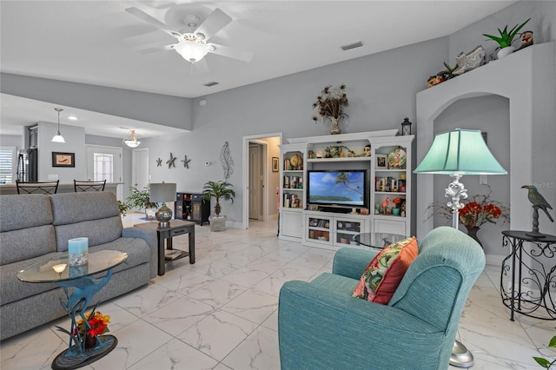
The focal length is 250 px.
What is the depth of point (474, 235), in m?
3.342
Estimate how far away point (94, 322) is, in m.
1.797
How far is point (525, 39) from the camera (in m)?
2.594
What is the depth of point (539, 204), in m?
2.180
